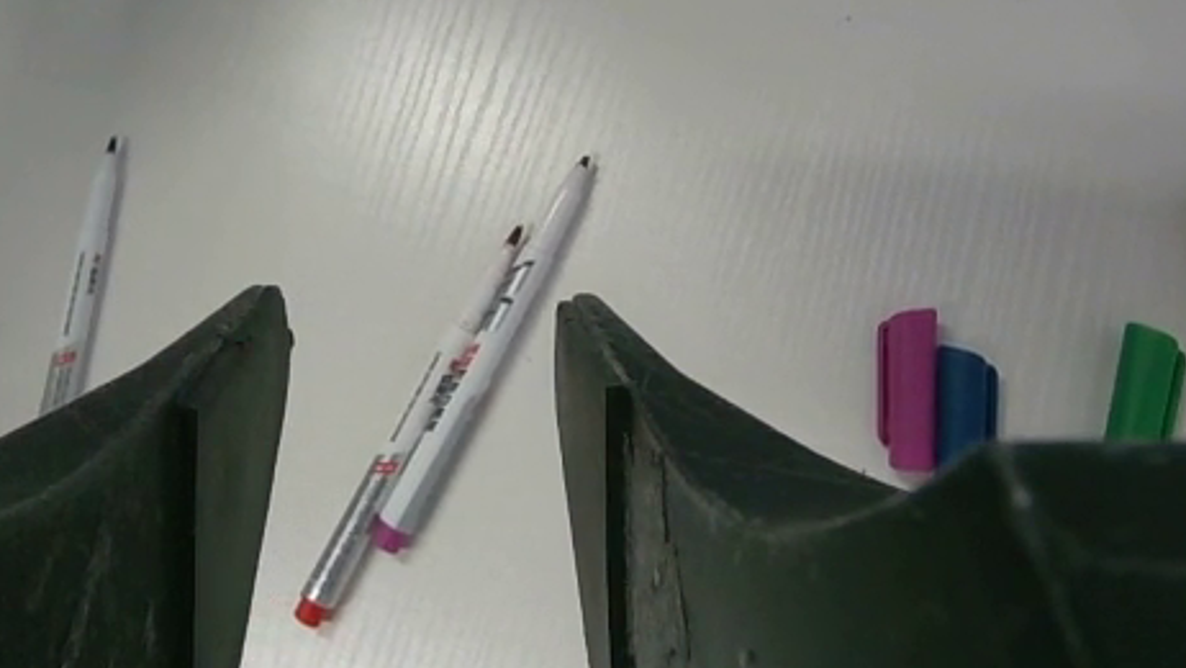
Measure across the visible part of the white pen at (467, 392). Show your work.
Physical size ~ 13.0 cm
Opposite edges: (384, 548), (591, 164)
Size in pixels = sqrt((591 - 384)**2 + (548 - 164)**2) = 436 px
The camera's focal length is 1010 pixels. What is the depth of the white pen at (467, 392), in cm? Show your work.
Distance = focal length * physical size / size in pixels = 1010 * 13.0 / 436 = 30.1 cm
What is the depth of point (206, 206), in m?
0.358
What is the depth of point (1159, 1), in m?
0.270
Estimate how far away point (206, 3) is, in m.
0.385
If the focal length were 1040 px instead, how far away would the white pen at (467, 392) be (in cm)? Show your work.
Distance = focal length * physical size / size in pixels = 1040 * 13.0 / 436 = 31.0 cm
